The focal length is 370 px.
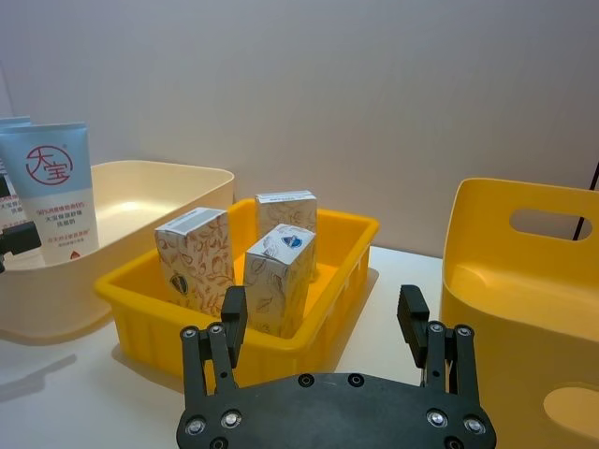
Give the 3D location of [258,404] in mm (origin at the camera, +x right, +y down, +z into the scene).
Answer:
(-12, 53, 107)

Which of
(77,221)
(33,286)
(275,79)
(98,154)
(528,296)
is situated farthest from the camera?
(98,154)

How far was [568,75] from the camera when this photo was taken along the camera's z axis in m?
0.374

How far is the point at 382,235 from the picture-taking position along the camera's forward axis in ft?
1.697

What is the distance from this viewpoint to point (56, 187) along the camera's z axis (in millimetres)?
356

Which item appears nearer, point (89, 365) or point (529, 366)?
point (529, 366)

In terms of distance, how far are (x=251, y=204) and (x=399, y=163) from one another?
0.197 metres

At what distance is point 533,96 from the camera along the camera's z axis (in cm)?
39.2

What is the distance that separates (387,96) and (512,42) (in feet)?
0.455

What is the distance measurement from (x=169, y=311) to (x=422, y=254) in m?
0.357

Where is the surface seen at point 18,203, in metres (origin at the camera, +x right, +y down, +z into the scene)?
(-0.305, -0.023, 0.392)

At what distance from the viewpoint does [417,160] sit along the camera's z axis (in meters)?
0.461

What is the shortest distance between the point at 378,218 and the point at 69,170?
0.370 meters

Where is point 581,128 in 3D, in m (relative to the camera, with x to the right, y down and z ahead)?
(0.297, -0.101, 0.385)

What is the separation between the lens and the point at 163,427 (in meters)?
0.254

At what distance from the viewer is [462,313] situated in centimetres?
19.3

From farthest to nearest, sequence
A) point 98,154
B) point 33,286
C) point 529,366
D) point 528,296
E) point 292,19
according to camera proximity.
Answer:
point 98,154 → point 292,19 → point 528,296 → point 33,286 → point 529,366

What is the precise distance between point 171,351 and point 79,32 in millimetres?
583

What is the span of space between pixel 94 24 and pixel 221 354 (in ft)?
2.100

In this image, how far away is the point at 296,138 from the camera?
1.688ft

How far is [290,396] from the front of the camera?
0.109 metres

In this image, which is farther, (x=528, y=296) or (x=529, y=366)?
(x=528, y=296)

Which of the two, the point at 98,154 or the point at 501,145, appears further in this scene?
the point at 98,154
